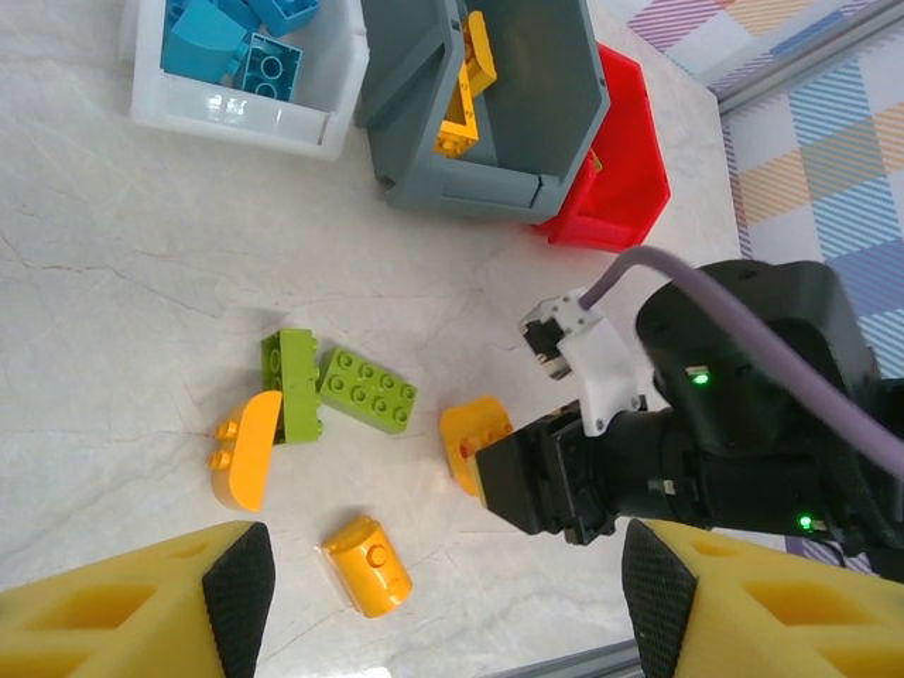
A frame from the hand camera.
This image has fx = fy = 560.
Operator: How wide is the orange stub where the fingers would close on it? Give it in centimetres. Digits only.
Robot: 3.5
Operator: If you measured the orange stub with a tape, what would you get along its longest side? Give it in centimetres. Digits only.
Robot: 5.6
Operator: Between the red bin and the white tray, what's closest to the camera?
Robot: white tray
Operator: If you stretched a string from the red bin at (629, 184) straight to the white tray at (233, 125), how long would it be? Give it in centimetres. Digits only.
Robot: 37.5
Operator: i need the depth for the orange stub
Give it in centimetres. Digits only.
Robot: 31.2
